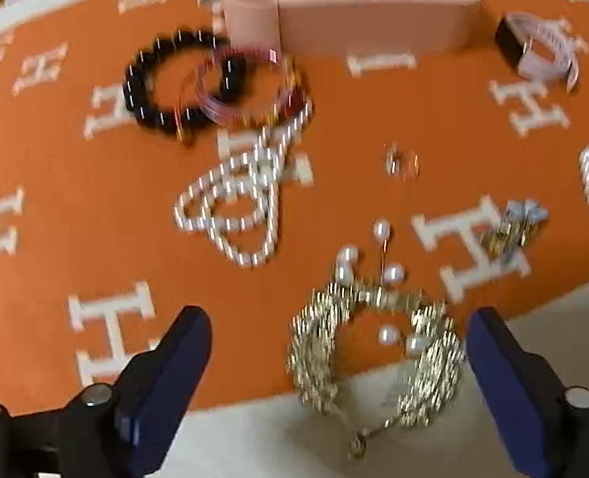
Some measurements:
The camera sees the spot at column 204, row 99 at a depth of 8.6 inches.
Out of the spot at column 469, row 105 and the spot at column 343, row 216, closest to the camera is the spot at column 343, row 216.
The distance of the spot at column 469, row 105 from the spot at column 181, row 402 is about 8.9 inches.
